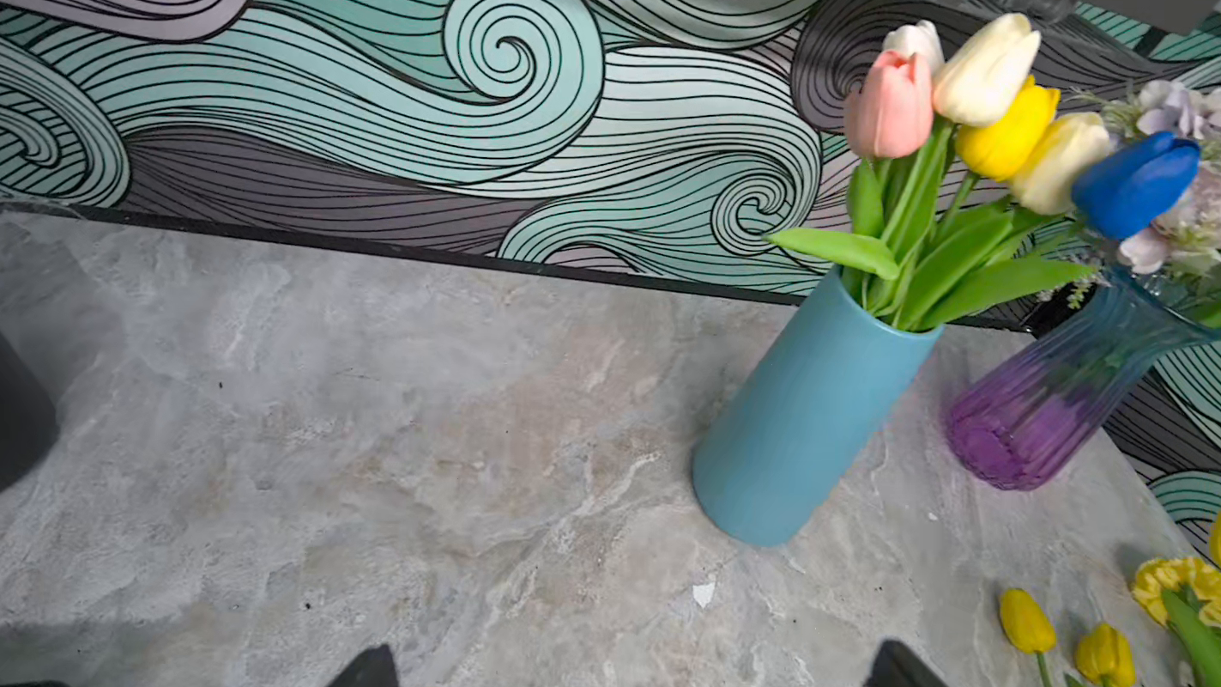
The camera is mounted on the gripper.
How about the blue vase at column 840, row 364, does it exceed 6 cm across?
yes

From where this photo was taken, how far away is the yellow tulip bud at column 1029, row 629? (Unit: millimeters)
about 452 mm

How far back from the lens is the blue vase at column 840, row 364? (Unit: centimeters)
about 33.9 cm

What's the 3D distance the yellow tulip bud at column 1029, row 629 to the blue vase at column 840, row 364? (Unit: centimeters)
about 29.8 cm

